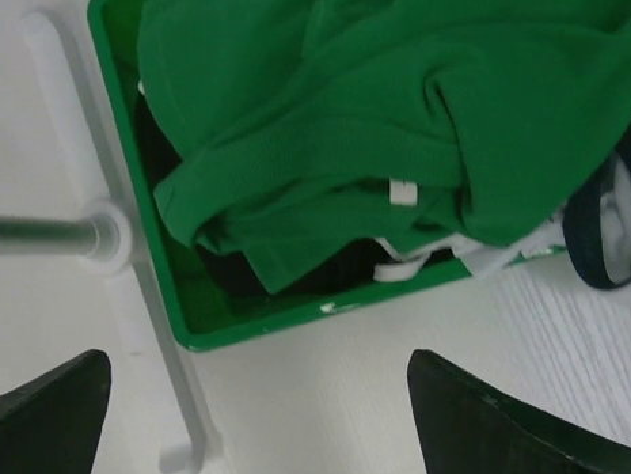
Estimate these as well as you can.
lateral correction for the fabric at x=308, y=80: right
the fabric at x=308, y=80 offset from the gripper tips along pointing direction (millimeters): 128
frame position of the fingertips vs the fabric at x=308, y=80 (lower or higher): lower
